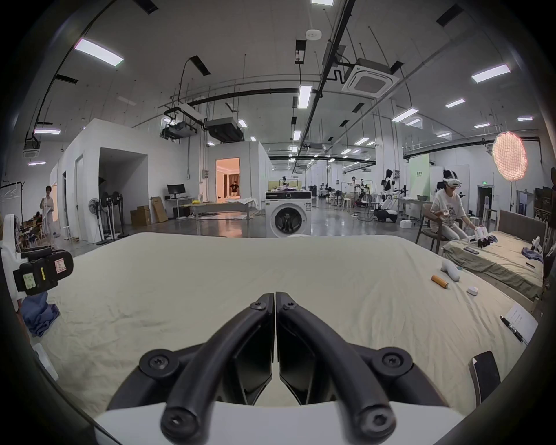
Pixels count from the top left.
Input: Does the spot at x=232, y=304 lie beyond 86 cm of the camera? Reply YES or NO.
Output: NO
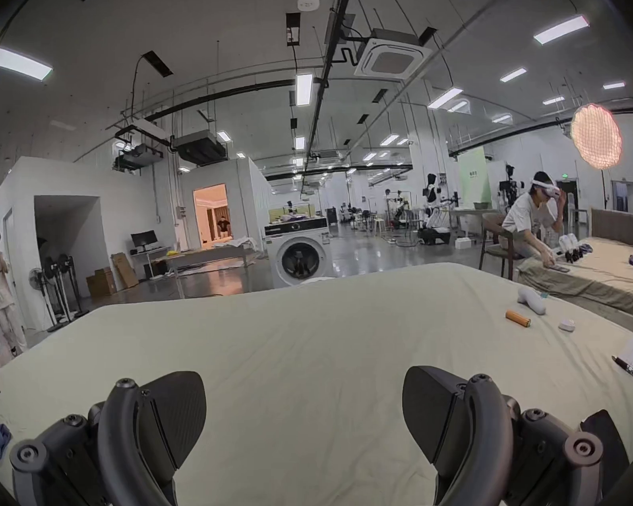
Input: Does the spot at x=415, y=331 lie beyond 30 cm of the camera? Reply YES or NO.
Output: YES
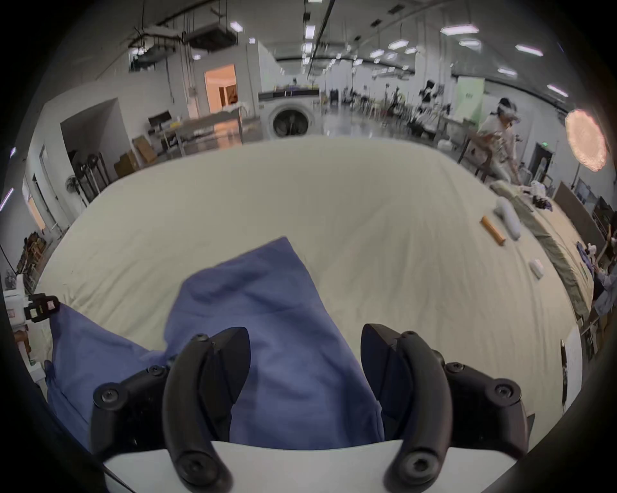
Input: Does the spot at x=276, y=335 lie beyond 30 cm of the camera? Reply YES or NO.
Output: NO
